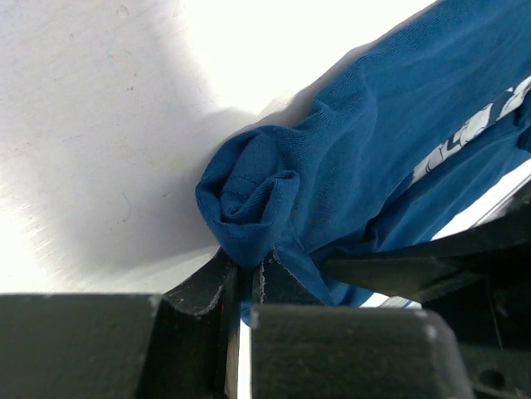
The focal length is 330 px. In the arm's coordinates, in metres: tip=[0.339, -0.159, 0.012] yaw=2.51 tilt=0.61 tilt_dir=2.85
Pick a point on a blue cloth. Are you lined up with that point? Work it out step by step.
Blue cloth: at (314, 190)
Going straight down, the gripper lands at: (245, 233)
Error right in the picture: about 0.032 m
Error up in the picture: about 0.017 m
Picture right, in the arm's axes = (cos(yaw), sin(yaw)) = (cos(2.51), sin(2.51)) = (-0.807, 0.590)
Picture up, in the arm's axes = (-sin(yaw), cos(yaw)) = (-0.590, -0.807)
Move = error right * picture right + error up * picture up = 0.032 * (-0.807, 0.590) + 0.017 * (-0.590, -0.807) = (-0.036, 0.005) m
New position = tip + move = (0.339, -0.159) + (-0.036, 0.005) = (0.303, -0.154) m
Length of the move = sqrt((-0.036)^2 + 0.005^2) = 0.036 m
Lined up (within 0.02 m)? 0.036 >= 0.02, so no
